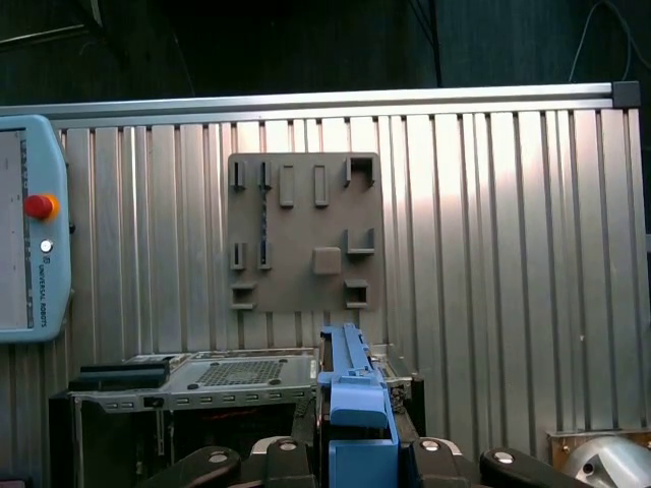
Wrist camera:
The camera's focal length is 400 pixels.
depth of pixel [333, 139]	560 mm
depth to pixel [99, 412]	430 mm
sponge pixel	no sponge in view
